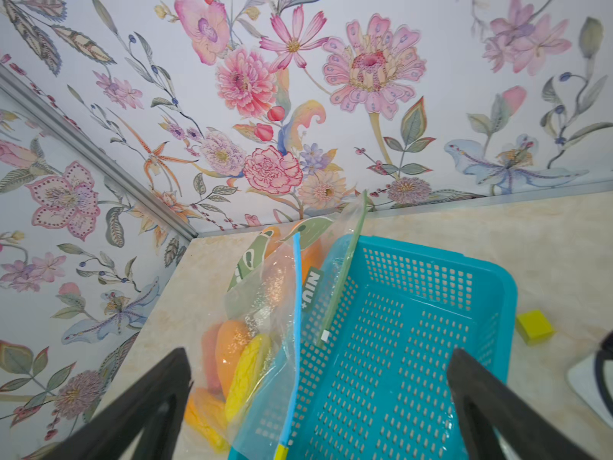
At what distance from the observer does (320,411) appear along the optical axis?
40.5cm

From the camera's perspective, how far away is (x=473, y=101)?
14.89 inches

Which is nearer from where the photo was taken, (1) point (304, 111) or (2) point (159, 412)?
(2) point (159, 412)

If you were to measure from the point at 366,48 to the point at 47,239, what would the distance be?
0.773m

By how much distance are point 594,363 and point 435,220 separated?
290mm

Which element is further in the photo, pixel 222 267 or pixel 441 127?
pixel 222 267

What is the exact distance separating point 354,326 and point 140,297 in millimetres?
657

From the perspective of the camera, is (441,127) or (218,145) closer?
(441,127)

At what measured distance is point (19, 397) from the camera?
1.916 feet

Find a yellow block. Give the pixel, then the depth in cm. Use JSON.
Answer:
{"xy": [534, 327], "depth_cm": 31.8}

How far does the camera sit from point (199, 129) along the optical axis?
0.550 m

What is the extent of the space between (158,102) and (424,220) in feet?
1.906

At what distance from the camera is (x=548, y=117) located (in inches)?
14.53

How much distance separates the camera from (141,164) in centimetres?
69.0

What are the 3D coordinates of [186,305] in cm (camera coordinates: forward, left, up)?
(70.2, 31.3, -18.3)

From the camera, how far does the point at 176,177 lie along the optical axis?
2.283 feet

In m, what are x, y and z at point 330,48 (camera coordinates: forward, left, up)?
(0.376, -0.038, 0.255)

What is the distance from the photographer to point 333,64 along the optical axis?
39.1 centimetres
